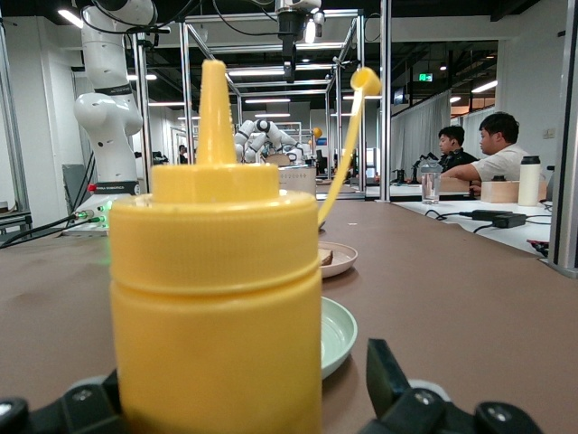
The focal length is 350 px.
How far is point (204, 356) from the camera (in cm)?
8.9
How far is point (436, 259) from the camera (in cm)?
64.8
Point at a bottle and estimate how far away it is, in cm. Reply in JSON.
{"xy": [215, 288], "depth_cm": 8.7}
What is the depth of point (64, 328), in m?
0.39
